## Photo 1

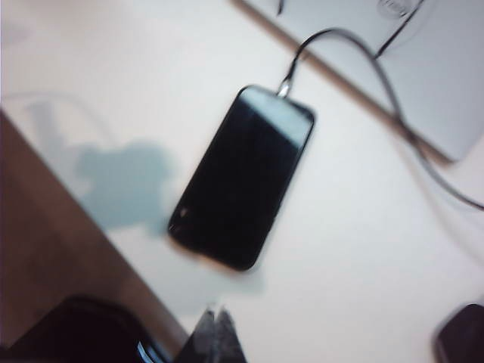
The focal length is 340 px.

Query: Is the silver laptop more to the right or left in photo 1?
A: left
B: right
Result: B: right
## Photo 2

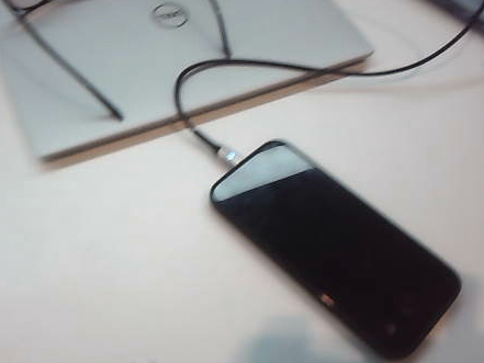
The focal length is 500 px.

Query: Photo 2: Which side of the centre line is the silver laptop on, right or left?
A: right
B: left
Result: B: left
